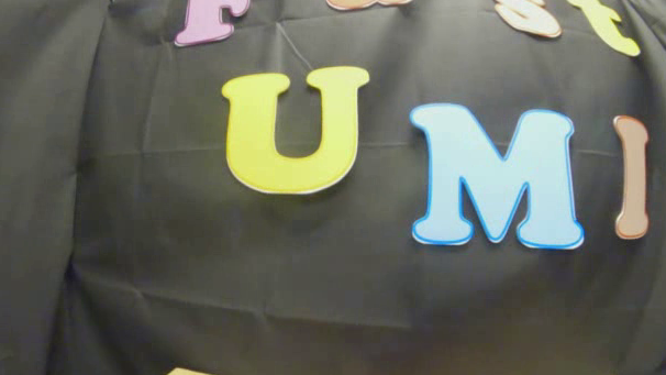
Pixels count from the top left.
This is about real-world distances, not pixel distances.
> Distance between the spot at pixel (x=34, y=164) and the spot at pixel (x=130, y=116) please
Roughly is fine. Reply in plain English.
The distance from the spot at pixel (x=34, y=164) to the spot at pixel (x=130, y=116) is 35 centimetres.
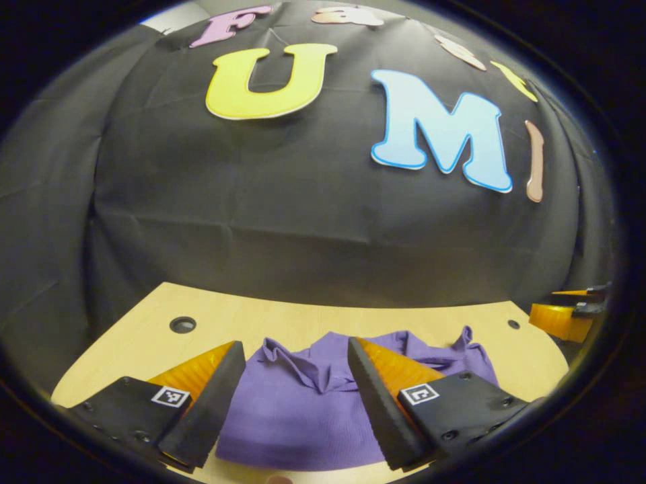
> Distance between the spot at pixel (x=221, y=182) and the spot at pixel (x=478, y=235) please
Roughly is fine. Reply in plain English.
The distance from the spot at pixel (x=221, y=182) to the spot at pixel (x=478, y=235) is 65 centimetres.
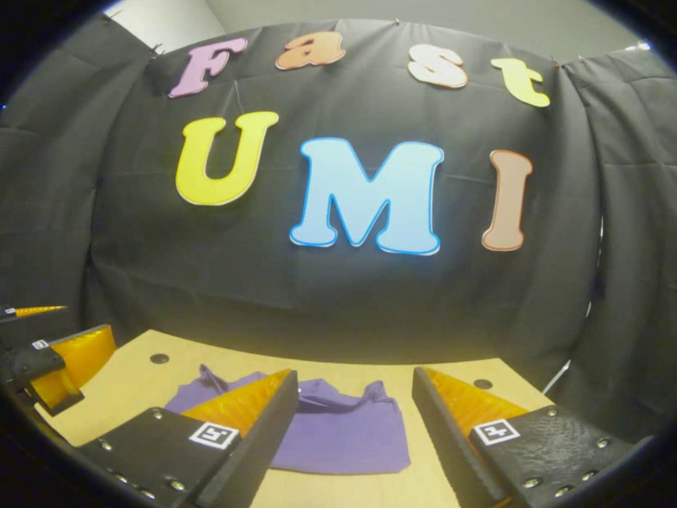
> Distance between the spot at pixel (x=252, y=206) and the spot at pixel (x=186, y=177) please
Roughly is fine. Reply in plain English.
The distance from the spot at pixel (x=252, y=206) to the spot at pixel (x=186, y=177) is 24 centimetres.
